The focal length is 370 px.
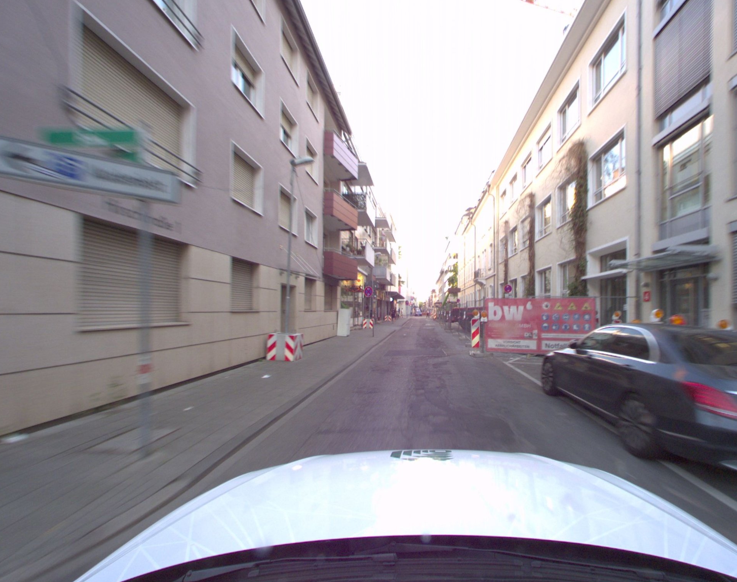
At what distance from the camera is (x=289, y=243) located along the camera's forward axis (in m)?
13.6

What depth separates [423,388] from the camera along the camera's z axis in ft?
24.2

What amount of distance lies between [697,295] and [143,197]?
11.6 metres

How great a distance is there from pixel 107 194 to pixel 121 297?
122 inches

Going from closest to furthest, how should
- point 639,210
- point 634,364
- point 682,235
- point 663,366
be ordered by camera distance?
point 663,366 < point 634,364 < point 682,235 < point 639,210

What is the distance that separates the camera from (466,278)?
188 ft

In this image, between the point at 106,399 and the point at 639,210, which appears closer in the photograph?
the point at 106,399

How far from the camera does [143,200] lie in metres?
4.23

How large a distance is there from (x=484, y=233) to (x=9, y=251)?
40462 millimetres

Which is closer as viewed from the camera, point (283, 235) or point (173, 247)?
point (173, 247)

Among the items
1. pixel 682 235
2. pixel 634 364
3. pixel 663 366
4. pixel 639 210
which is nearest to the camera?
pixel 663 366

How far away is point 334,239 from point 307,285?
5.79 m

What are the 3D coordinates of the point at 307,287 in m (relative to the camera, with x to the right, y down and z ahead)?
(-2.49, -0.13, 16.29)

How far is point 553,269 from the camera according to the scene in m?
18.9

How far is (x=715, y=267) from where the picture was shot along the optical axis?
7.82 metres

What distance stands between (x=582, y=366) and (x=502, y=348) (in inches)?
277

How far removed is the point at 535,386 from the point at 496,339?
4817mm

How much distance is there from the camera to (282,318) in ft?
46.8

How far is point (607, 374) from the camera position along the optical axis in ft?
14.1

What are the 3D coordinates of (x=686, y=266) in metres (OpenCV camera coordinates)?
(8.08, -0.63, 8.57)

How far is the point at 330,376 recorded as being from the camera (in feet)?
29.9

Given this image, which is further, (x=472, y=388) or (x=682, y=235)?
(x=682, y=235)

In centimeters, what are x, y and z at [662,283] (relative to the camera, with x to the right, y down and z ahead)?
(875, -23, 1008)
